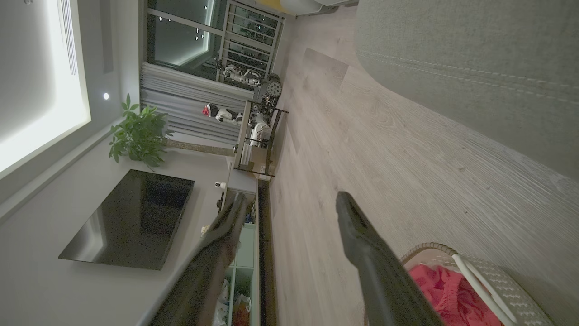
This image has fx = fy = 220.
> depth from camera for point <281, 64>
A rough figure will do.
3.6 m
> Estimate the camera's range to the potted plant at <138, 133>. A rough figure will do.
2.8 m
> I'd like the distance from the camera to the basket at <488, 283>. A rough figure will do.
0.3 m
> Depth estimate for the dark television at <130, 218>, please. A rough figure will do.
2.0 m
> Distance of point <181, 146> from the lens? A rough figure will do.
2.9 m
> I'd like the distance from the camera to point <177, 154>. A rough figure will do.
3.1 m
